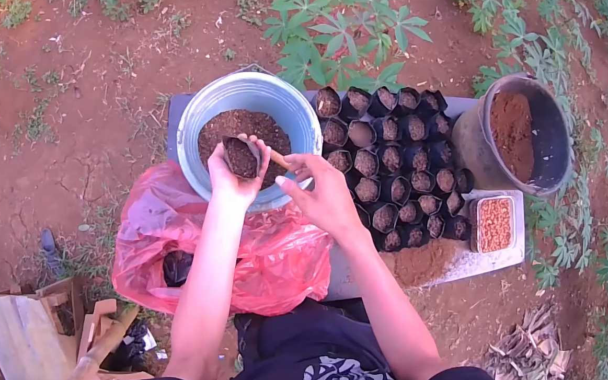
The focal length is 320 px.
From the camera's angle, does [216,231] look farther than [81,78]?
No

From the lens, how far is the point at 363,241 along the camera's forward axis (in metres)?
0.429

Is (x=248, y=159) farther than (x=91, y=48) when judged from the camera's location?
No

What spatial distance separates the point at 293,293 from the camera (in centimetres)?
60.7

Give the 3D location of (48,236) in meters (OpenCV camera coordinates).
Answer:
(-1.308, 0.267, 1.259)

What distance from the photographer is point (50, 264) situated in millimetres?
1253

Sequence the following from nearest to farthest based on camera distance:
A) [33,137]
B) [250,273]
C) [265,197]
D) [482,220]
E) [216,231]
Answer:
[216,231] → [265,197] → [250,273] → [482,220] → [33,137]

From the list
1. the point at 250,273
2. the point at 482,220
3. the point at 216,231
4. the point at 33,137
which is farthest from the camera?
the point at 33,137

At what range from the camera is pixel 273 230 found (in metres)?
0.613

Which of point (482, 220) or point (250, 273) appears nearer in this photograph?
point (250, 273)

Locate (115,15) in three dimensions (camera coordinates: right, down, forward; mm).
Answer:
(-967, -891, 1263)

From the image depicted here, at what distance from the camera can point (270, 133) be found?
27.18 inches

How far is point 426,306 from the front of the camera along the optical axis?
1606 mm

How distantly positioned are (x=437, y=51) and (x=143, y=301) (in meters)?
1.801

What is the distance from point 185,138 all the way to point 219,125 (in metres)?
0.093

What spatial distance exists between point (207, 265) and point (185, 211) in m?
0.192

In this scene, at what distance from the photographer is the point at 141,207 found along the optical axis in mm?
547

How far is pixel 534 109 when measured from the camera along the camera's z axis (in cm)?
70.0

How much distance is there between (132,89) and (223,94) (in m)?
1.125

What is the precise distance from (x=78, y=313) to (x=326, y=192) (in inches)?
55.25

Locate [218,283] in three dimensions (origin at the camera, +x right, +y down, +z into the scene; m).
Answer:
(-0.117, 0.131, 0.425)

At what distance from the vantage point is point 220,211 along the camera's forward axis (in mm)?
451

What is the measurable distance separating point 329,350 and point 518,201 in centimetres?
73.7
